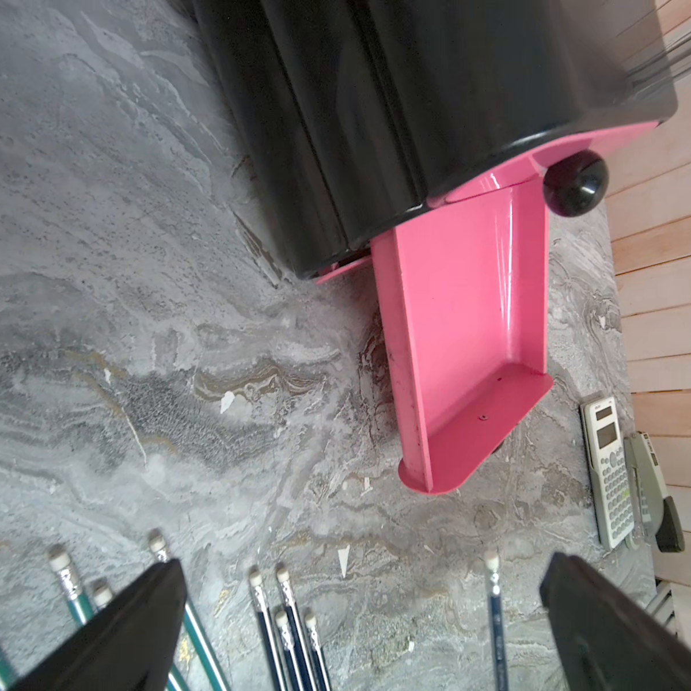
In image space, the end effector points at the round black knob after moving up.
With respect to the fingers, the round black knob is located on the right.
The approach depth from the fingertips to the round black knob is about 14.5 cm.
